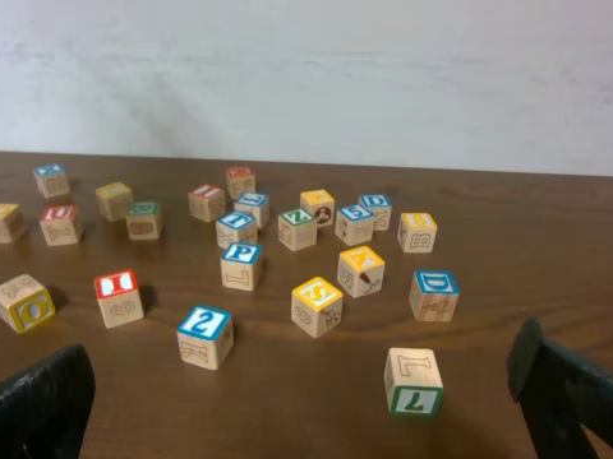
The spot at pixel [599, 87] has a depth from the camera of 53 centimeters.
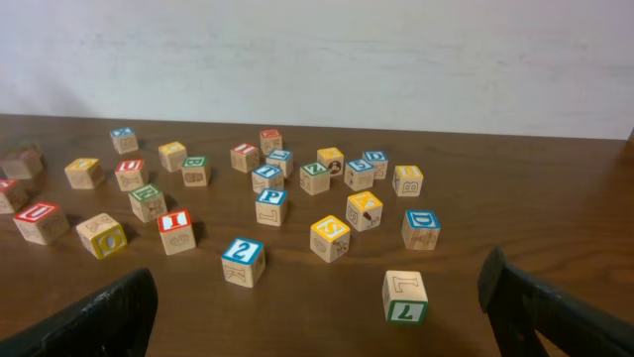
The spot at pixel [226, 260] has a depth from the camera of 28 centimeters.
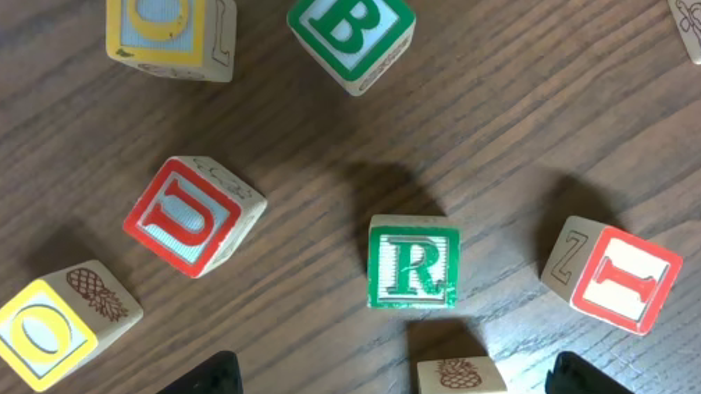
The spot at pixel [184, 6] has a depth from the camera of 14 centimeters.
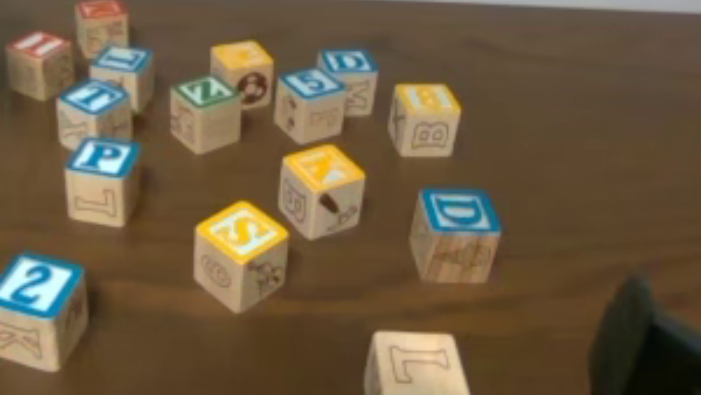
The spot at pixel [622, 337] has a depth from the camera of 10 centimeters.
